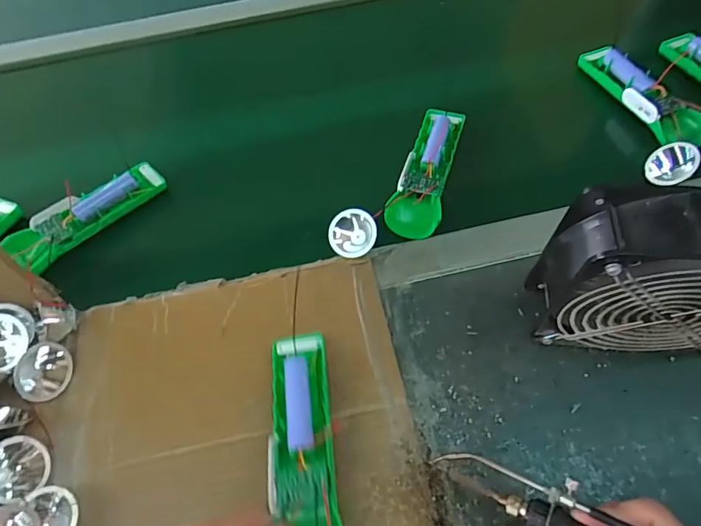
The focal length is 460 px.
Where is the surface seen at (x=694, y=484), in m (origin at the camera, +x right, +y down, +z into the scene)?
(0.242, 0.156, 0.326)

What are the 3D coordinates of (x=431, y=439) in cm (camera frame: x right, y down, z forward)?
(6.1, 13.4, 35.2)

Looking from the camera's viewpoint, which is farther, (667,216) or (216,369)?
(216,369)

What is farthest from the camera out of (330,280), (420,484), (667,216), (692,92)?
(692,92)

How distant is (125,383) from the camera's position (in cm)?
38.6

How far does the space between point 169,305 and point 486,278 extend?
0.927 ft

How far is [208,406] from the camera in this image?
384 millimetres

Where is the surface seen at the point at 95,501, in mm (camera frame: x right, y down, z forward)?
(-188, 176, 342)

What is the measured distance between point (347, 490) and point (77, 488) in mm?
201

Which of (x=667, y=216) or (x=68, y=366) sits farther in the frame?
(x=68, y=366)

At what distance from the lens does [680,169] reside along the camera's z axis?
40.9 cm

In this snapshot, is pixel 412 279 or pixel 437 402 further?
pixel 412 279

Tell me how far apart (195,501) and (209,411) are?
66mm

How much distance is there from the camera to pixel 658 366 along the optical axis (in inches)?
14.25

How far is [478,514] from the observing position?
329 millimetres

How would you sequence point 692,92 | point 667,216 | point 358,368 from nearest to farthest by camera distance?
point 667,216 < point 358,368 < point 692,92

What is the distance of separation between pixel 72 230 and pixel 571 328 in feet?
1.454

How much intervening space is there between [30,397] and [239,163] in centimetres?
47.1

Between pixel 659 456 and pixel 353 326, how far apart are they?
0.244 metres

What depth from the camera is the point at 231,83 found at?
704mm

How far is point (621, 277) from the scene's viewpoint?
0.266 m

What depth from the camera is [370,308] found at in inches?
15.57

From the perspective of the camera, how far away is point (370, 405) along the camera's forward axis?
360 mm
